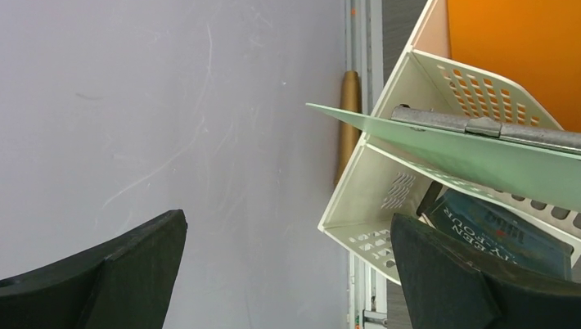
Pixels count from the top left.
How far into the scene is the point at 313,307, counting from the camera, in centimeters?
Roughly 52.0 centimeters.
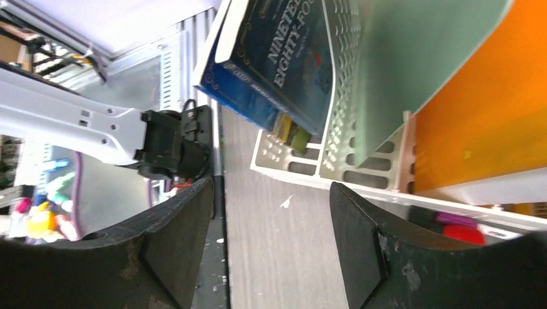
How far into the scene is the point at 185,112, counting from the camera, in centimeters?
Roughly 50.6 centimeters.
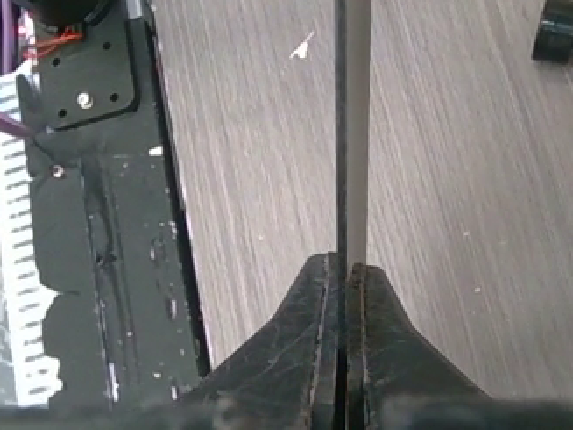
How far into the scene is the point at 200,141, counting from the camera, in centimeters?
Roughly 52.2 centimeters.
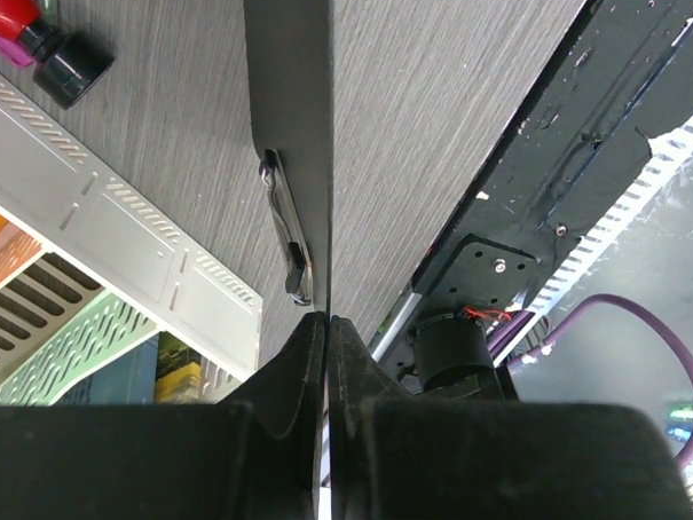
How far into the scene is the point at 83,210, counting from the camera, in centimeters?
Roughly 28.8 centimeters.
